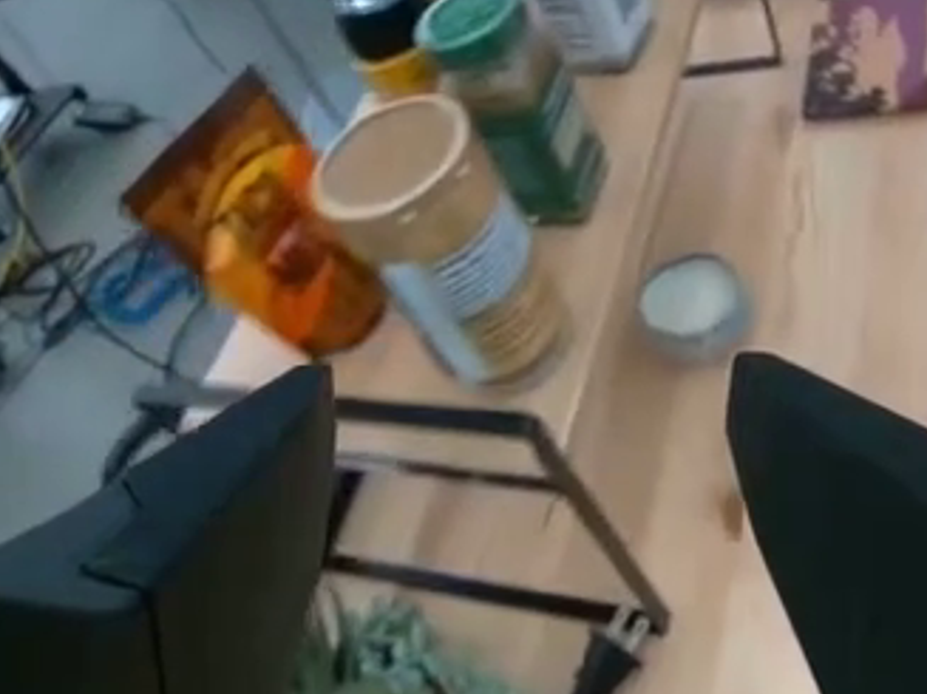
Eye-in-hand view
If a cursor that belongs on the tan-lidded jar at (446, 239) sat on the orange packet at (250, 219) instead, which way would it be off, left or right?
Left
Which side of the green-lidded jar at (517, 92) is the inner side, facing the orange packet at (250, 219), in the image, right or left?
Left
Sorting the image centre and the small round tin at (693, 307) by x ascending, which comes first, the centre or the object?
The centre
